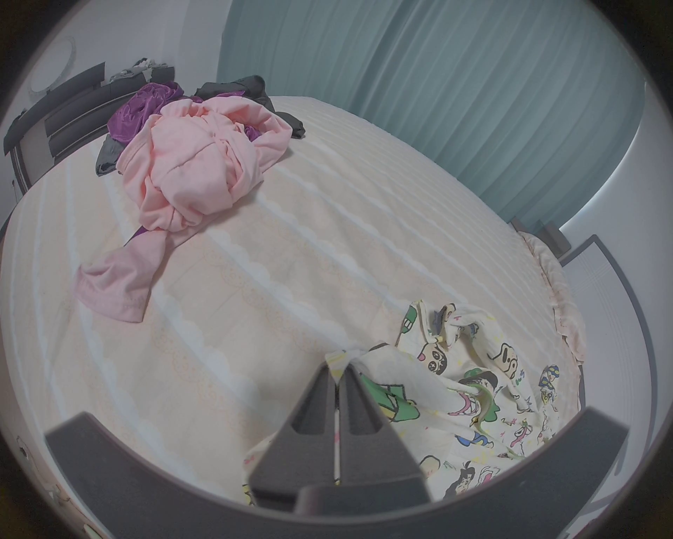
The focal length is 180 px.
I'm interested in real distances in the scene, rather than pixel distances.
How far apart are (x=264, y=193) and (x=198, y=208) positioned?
9.6cm

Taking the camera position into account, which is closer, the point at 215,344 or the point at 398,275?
the point at 215,344

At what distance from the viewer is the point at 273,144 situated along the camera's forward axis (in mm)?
248

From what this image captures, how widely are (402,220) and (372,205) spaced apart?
0.192 feet

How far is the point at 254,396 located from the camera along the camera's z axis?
0.105 metres

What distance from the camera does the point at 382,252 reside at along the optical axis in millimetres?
232

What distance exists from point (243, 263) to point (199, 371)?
0.098 meters

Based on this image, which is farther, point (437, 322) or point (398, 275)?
point (398, 275)

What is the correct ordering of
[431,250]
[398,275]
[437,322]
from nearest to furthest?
[437,322] → [398,275] → [431,250]

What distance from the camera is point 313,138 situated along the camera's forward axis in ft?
1.284

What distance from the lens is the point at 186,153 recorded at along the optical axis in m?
0.122

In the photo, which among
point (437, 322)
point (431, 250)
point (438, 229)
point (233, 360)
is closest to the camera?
point (233, 360)

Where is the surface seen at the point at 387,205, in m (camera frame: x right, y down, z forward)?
(0.092, -0.113, 0.305)

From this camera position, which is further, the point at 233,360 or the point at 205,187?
the point at 205,187

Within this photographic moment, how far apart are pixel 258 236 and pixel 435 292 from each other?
0.748 ft

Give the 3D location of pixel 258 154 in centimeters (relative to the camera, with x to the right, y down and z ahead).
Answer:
(-11.5, -17.1, 23.2)

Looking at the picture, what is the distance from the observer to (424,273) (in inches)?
9.35

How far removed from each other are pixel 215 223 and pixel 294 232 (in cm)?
8.9

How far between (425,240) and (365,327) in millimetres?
204

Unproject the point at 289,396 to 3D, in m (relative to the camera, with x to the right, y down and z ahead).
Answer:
(-0.033, 0.091, 0.113)

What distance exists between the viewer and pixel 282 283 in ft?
0.533

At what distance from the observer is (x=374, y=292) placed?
0.627 feet

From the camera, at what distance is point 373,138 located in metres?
0.603
